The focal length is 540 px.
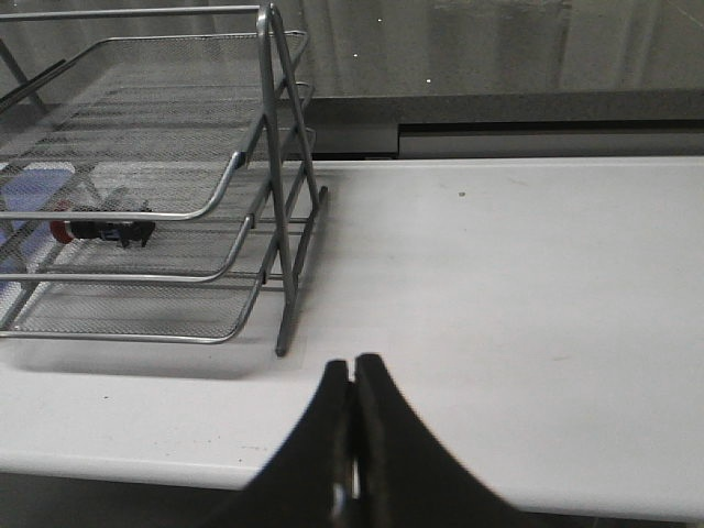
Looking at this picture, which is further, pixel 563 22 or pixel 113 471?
pixel 563 22

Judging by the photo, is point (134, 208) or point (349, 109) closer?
point (134, 208)

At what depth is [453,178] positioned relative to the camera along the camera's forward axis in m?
0.70

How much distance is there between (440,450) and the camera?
0.07m

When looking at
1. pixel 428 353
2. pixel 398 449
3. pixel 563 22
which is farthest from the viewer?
pixel 563 22

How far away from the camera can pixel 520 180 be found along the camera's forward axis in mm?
683

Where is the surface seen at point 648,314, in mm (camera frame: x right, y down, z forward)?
(272, 57, 496)

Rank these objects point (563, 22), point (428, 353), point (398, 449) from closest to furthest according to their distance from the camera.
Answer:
point (398, 449), point (428, 353), point (563, 22)

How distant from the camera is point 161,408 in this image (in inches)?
17.60

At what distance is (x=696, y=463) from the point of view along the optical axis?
1.252 ft

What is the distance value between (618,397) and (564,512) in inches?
4.16

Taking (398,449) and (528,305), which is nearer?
(398,449)

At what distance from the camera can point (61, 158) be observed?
1.594ft

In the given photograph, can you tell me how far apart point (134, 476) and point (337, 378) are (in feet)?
1.22

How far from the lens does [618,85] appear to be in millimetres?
668

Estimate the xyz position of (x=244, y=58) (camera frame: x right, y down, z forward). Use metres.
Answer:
(-0.124, -0.230, 0.651)

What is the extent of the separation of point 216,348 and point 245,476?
13.3 centimetres

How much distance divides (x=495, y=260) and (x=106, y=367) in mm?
391

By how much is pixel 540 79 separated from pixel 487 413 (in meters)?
0.46

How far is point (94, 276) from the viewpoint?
0.42 m

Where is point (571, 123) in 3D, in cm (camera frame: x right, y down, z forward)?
(28.4, -16.2, 69.5)

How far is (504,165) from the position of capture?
0.71 meters

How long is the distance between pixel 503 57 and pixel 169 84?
457mm
